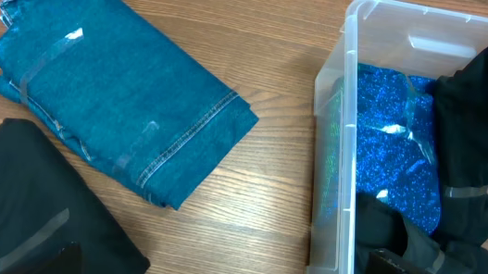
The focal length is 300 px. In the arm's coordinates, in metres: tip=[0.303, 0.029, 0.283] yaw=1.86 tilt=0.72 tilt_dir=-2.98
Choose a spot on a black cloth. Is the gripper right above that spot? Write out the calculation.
Black cloth: pixel (16, 185)
Spot straight below the gripper: (198, 237)
Gap right in the picture ≈ -0.199 m
Gap up in the picture ≈ 0.052 m
Picture right, in the arm's axes = (cos(yaw), sin(yaw)) = (cos(1.86), sin(1.86)) = (-0.285, 0.958)
Picture up, in the arm's axes = (-sin(yaw), cos(yaw)) = (-0.958, -0.285)
Move = gap right × picture right + gap up × picture up = -0.199 × (-0.285, 0.958) + 0.052 × (-0.958, -0.285) = (0.007, -0.205) m
Goal = tip + move = (0.303, 0.029) + (0.007, -0.205) = (0.310, -0.176) m
Length of the move = √(0.007² + (-0.205)²) = 0.205 m
Lined up (within 0.02 m)? 0.205 ≥ 0.02, so no
